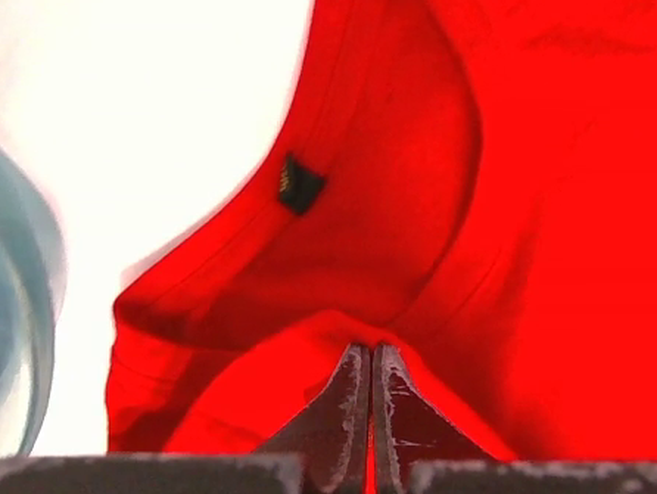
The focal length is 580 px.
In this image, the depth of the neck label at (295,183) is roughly 0.214 m.
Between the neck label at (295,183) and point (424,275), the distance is 0.060 m.
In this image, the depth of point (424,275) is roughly 0.222 m.
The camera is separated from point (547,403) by 0.231 m.
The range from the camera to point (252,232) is 0.222 m.
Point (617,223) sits 0.209 m from the camera.
